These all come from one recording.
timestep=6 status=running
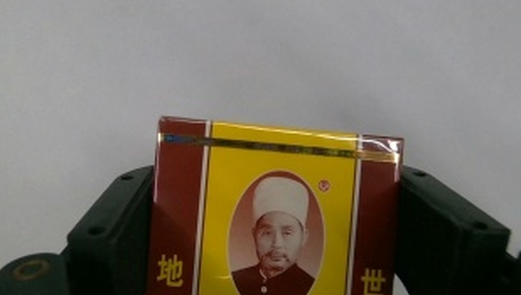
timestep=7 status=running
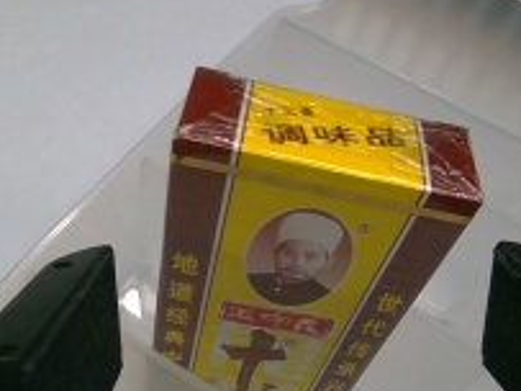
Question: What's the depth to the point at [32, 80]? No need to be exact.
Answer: 278 millimetres.

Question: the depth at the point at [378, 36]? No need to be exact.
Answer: Close to 259 millimetres.

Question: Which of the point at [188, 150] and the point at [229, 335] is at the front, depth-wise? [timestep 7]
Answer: Closer: the point at [188, 150]

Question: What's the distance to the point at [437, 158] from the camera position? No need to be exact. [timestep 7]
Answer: The point at [437, 158] sits about 116 millimetres away.

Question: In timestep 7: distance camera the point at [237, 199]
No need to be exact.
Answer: It's roughly 114 millimetres from the lens.

